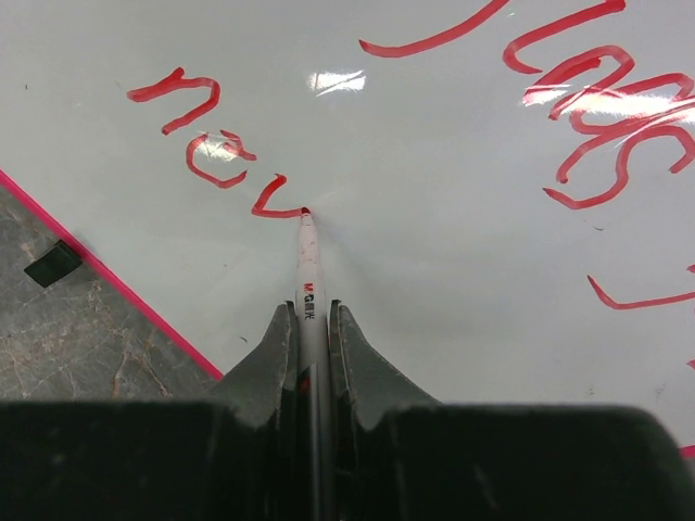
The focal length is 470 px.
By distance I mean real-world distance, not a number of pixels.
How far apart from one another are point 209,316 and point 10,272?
10.4 cm

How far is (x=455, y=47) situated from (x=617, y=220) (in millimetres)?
84

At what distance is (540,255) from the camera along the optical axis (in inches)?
7.15

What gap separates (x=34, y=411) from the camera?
0.110 ft

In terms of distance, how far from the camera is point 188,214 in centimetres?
19.5

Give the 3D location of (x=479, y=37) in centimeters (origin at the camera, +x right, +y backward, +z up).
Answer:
(4.0, -14.5, 6.8)

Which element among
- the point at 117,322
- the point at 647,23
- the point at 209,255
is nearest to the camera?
the point at 647,23

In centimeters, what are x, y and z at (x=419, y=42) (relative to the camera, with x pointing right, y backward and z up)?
(2.2, -14.8, 6.8)

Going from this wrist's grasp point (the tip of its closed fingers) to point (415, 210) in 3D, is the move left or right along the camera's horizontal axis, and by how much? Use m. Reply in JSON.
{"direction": "right", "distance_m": 0.035}

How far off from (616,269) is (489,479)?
0.174 metres

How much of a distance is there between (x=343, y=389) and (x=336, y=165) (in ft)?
0.357

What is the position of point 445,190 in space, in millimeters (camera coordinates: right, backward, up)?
(35, -173, 25)

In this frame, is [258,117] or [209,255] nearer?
[258,117]

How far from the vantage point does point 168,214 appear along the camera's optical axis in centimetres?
19.7

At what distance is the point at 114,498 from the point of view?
3.0 cm

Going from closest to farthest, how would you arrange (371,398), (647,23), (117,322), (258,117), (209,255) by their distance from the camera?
(371,398) < (647,23) < (258,117) < (209,255) < (117,322)

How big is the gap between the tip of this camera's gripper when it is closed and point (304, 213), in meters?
0.052

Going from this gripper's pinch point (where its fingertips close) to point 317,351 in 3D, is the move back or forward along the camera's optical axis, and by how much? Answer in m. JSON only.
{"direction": "back", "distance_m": 0.046}

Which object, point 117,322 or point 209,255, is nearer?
point 209,255

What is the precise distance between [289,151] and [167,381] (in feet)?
0.533

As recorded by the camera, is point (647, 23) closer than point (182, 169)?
Yes

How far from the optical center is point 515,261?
0.184 metres

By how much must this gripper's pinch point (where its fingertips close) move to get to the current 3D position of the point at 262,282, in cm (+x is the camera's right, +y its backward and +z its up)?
(-2.9, -5.9, 0.7)

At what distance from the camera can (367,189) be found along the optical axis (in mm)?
177

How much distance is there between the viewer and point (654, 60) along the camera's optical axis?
143 millimetres

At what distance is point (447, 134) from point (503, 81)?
0.023 metres

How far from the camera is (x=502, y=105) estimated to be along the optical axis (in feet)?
0.508
